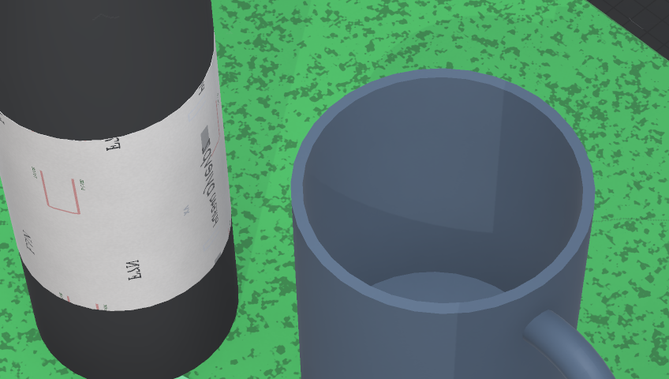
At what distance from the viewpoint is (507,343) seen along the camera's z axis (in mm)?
516

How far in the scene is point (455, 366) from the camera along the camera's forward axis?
1.701 ft

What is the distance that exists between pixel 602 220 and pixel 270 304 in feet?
0.340

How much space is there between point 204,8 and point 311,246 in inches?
2.50

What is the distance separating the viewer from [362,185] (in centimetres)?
56.9

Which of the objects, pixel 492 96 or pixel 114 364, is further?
pixel 114 364

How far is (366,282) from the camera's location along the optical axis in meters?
0.608

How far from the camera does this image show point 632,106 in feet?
2.155

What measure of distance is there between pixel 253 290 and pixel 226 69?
0.085 metres

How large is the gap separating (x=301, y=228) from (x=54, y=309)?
0.096m

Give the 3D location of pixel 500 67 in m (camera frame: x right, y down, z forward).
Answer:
(0.053, -0.039, 0.667)

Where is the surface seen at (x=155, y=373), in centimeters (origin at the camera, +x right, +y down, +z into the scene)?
(-5.1, 5.2, 59.3)

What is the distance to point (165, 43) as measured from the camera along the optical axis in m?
0.490

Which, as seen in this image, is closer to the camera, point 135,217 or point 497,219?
point 135,217

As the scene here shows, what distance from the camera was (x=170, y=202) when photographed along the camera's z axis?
0.534 m

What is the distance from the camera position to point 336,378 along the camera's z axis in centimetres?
54.5

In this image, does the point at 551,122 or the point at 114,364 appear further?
the point at 114,364

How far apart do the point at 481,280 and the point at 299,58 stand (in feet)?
0.344

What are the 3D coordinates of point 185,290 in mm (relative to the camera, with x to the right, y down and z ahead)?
(-40, 27, 568)

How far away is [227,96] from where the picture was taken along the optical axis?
662 mm

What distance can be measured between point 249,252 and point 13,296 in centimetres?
7.1
